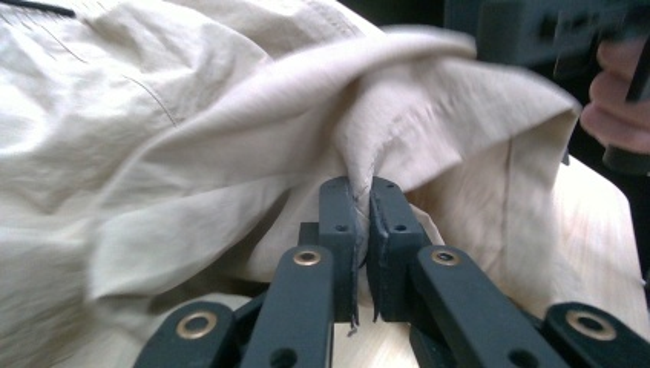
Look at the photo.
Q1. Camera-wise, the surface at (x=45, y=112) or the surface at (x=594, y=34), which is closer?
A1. The surface at (x=594, y=34).

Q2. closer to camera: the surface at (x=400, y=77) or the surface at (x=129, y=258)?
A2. The surface at (x=129, y=258).

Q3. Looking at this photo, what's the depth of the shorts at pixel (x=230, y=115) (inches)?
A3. 4.5 inches.

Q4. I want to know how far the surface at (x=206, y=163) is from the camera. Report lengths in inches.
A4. 5.4 inches.

